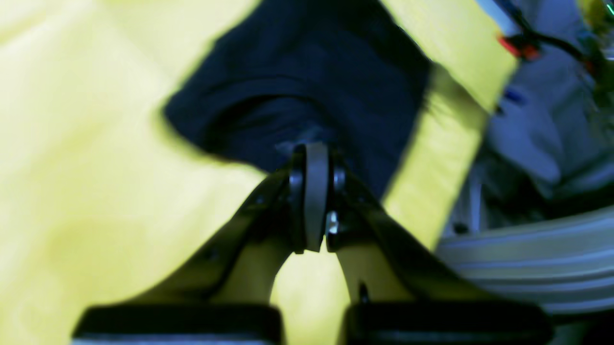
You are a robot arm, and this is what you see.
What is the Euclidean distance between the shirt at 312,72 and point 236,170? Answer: About 14.3 cm.
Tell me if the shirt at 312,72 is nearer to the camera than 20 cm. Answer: No.
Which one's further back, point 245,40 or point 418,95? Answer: Point 418,95.
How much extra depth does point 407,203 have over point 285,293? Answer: About 8.3 cm.
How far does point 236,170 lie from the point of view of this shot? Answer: I'd estimate 20.7 cm.
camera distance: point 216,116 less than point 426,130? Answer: Yes.
